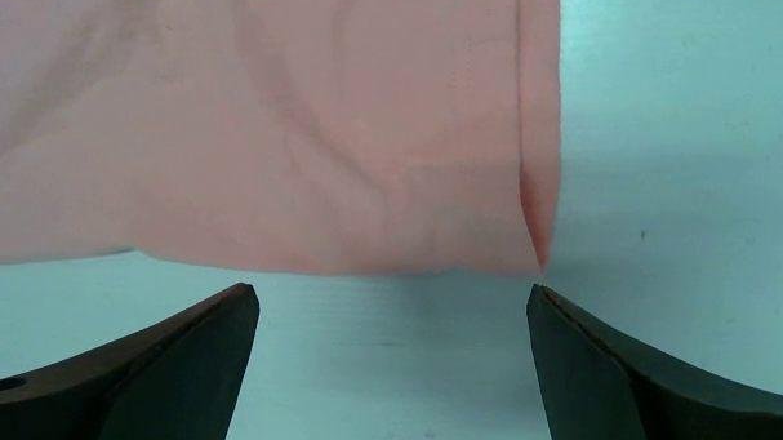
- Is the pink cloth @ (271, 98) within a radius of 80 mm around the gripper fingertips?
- No
